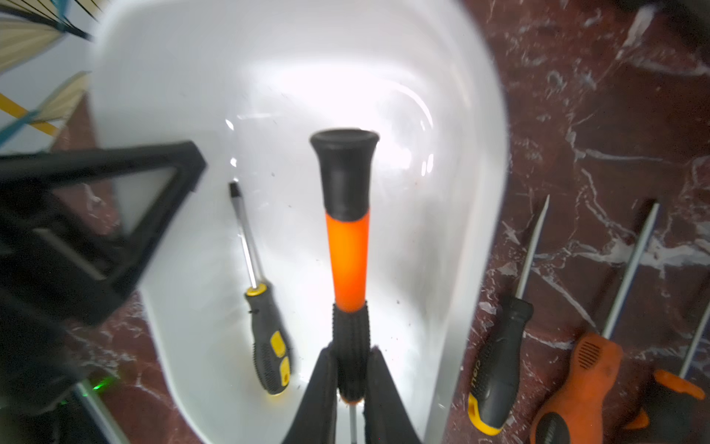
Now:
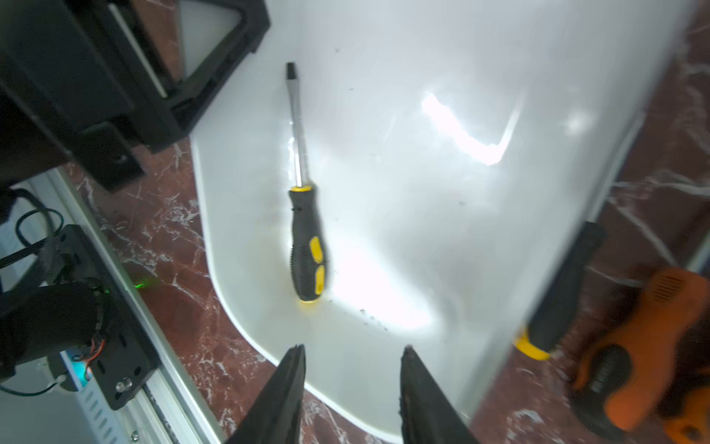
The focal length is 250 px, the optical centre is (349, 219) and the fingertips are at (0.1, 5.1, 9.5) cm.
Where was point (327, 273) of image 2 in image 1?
[292, 361]
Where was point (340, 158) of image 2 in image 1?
[290, 255]
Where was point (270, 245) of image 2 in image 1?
[234, 341]
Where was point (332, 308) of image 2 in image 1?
[300, 394]
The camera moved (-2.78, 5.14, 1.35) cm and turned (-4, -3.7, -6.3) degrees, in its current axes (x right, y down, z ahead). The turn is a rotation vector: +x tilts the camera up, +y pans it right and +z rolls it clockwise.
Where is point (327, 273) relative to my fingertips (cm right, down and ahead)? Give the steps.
Same point in image 1: (292, 361)
Lens distortion: small, but non-square pixels can throw off triangulation
Estimated depth: about 19.5 cm
Right of the camera: about -1.7 cm
Down from the camera: about 4.0 cm
From the fingertips = (right, down, depth) - fingertips = (-1.7, 4.0, 19.5) - (0.1, 5.1, 9.5) = (-1.8, -1.1, 10.0) cm
Between the fingers? no
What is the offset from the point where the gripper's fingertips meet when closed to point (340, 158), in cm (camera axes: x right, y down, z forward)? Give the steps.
Same point in image 1: (290, 255)
Lens distortion: small, but non-square pixels can throw off triangulation
Estimated depth: about 17.0 cm
Right of the camera: about -0.6 cm
Down from the camera: about -3.8 cm
From the fingertips = (right, down, depth) - fingertips = (-0.6, -3.8, 17.0) - (0.1, 5.1, 9.5) = (-0.7, -8.9, 7.5) cm
Between the fingers? no
